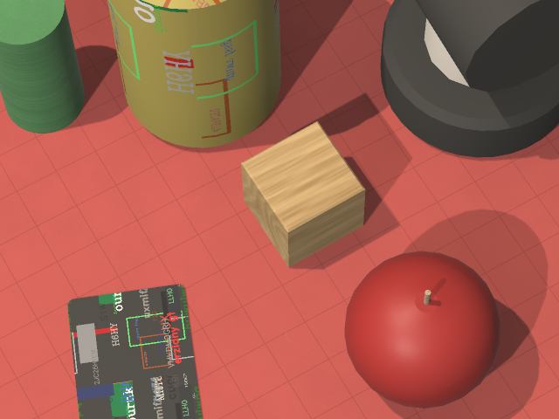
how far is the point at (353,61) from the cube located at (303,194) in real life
About 4.0 inches
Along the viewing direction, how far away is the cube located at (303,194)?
About 33.5 inches
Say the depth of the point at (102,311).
About 34.3 inches
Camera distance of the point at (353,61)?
About 36.4 inches
